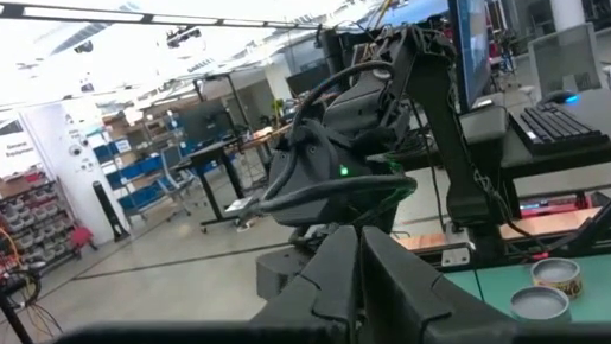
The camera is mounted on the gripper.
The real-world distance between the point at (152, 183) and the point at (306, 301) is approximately 6.140 m.
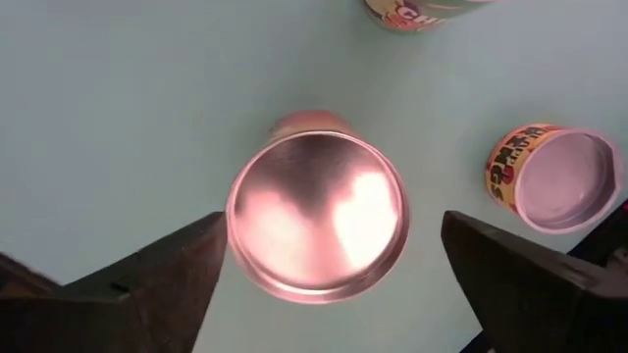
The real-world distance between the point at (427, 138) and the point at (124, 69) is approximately 0.205 m.
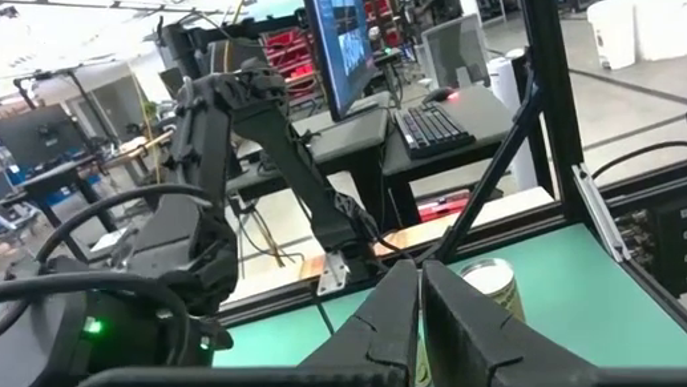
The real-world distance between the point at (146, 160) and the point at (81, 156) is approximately 0.672 m.
